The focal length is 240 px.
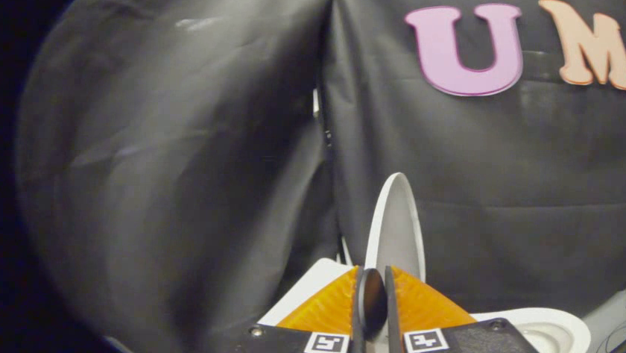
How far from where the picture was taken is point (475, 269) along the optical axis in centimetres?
46.1

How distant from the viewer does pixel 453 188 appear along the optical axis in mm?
470

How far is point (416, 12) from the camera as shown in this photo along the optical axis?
464mm

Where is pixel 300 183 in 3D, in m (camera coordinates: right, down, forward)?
(-0.025, 0.017, 0.466)

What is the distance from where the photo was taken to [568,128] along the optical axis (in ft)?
0.988

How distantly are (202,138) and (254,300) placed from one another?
29.5 cm

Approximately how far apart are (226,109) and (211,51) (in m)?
0.129

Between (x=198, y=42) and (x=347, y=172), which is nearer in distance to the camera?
(x=198, y=42)

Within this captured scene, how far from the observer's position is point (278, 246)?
1.306 ft

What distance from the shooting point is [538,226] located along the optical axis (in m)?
0.366

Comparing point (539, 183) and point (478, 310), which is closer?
point (539, 183)

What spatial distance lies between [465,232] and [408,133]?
0.306 m

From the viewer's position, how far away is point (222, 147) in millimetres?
347

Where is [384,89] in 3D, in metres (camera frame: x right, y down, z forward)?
(0.164, -0.242, 0.529)

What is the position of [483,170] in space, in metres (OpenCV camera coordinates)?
(0.369, -0.010, 0.431)

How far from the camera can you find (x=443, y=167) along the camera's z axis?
0.477 metres

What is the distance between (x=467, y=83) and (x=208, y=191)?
582mm

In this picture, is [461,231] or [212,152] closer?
[212,152]

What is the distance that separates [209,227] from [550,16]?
955mm

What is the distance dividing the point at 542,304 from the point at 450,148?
25.48 inches

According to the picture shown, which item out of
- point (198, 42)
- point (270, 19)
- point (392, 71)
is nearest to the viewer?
point (198, 42)

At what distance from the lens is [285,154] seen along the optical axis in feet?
1.482

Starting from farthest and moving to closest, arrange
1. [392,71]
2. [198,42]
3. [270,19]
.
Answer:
1. [392,71]
2. [270,19]
3. [198,42]
